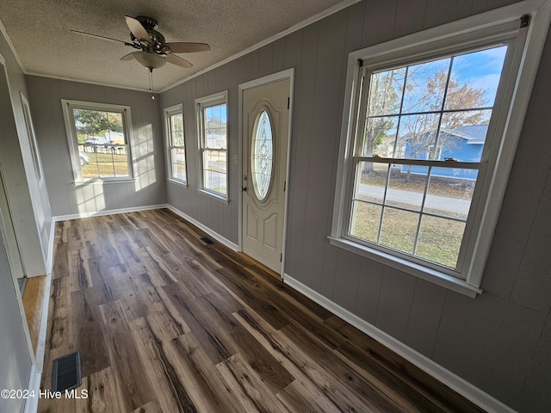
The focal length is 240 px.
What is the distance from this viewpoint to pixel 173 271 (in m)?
2.85

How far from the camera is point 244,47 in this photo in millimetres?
2723

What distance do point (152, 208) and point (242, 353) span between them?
4.62 m

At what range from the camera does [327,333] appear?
6.47ft

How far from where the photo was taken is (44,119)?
408cm

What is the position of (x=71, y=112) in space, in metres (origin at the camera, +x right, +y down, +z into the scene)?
(-3.66, -1.69, 4.31)

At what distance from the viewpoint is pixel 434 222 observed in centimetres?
158

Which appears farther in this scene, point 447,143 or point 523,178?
point 447,143

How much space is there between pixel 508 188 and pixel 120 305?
299cm

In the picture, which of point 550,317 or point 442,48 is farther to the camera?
point 442,48

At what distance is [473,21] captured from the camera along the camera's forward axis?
1.27 meters

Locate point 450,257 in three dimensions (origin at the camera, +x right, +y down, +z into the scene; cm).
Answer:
(111, 33, 153)

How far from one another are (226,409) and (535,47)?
2.42m

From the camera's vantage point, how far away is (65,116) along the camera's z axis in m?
4.23

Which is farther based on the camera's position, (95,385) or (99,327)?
(99,327)

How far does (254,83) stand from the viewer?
2709mm

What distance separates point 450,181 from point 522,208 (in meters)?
0.35

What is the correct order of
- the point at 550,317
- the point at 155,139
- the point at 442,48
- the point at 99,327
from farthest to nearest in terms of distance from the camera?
the point at 155,139 → the point at 99,327 → the point at 442,48 → the point at 550,317

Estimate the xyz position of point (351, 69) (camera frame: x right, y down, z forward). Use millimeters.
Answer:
(573, -1034, 1813)

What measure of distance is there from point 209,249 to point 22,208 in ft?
6.59

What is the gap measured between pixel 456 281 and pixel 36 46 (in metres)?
4.65

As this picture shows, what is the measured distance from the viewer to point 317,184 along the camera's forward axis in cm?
221

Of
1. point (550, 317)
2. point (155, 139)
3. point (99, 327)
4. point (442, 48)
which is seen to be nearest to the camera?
point (550, 317)
